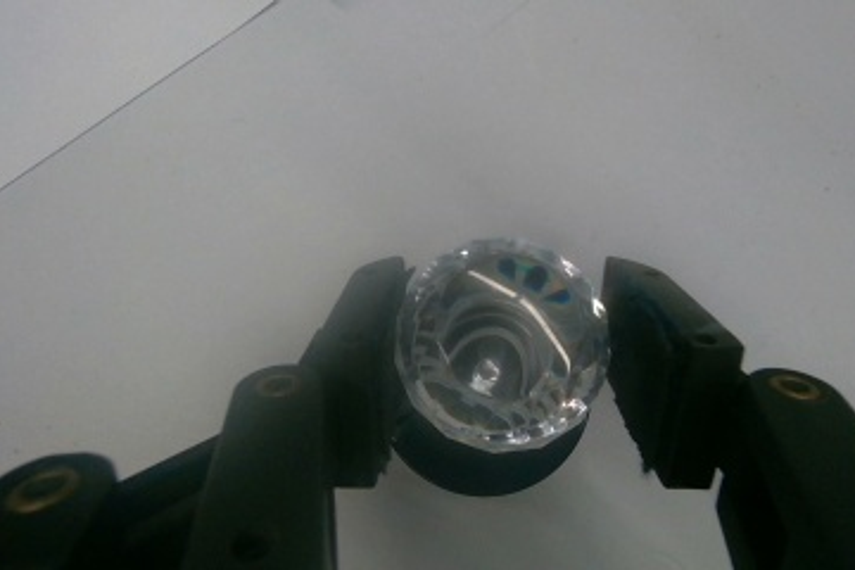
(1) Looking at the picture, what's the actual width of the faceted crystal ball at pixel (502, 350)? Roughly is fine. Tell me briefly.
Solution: 36 millimetres wide.
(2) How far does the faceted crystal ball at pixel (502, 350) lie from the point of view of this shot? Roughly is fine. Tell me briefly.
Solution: It's roughly 90 millimetres from the lens.
